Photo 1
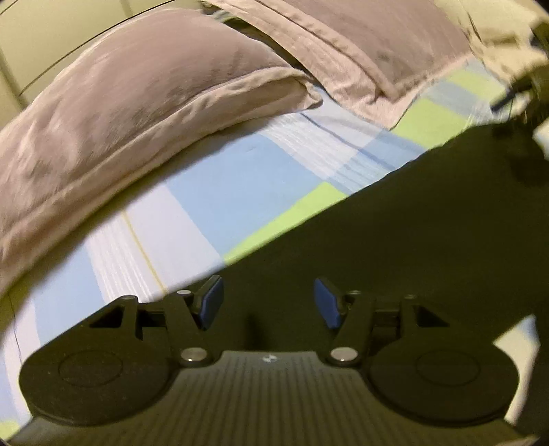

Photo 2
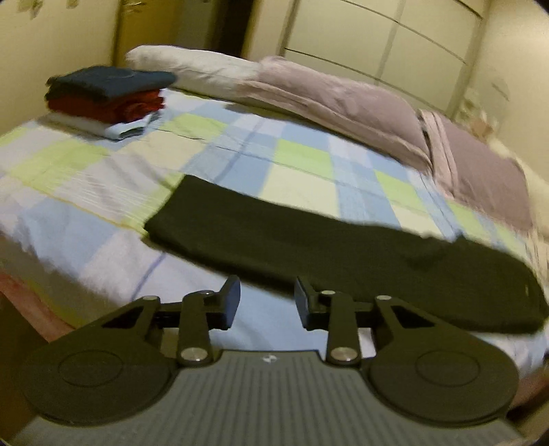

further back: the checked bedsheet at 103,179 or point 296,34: point 296,34
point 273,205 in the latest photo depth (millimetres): 394
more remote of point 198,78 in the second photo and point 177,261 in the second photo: point 198,78 in the second photo
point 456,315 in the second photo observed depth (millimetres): 293
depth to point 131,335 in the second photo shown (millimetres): 61
